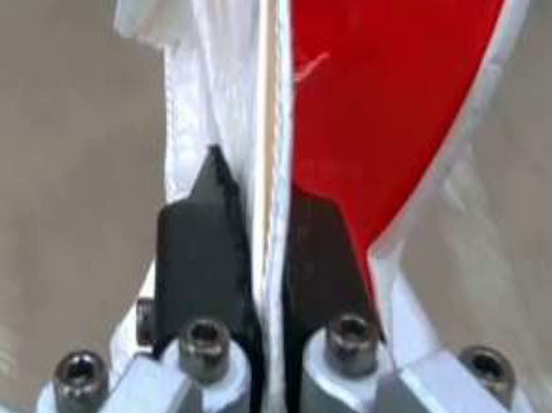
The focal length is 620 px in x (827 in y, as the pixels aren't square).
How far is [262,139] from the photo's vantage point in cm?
10.9

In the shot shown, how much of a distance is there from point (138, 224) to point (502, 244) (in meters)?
0.38

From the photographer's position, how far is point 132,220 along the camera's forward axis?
28.00 inches

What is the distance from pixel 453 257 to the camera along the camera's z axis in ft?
1.97

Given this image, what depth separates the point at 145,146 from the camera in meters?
0.75

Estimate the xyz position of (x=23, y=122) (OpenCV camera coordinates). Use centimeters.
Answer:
(-35.7, -8.9, 82.6)

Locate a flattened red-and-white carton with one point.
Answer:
(359, 1)

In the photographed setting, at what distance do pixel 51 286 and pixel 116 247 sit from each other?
0.292ft

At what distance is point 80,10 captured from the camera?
0.88 metres

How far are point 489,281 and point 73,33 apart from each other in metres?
0.61

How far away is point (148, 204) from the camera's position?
2.329 ft

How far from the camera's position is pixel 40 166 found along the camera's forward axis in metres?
0.79

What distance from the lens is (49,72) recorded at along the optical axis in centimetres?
85.0

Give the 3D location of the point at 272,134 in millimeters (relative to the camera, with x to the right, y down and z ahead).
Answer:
(-1, -9, 108)
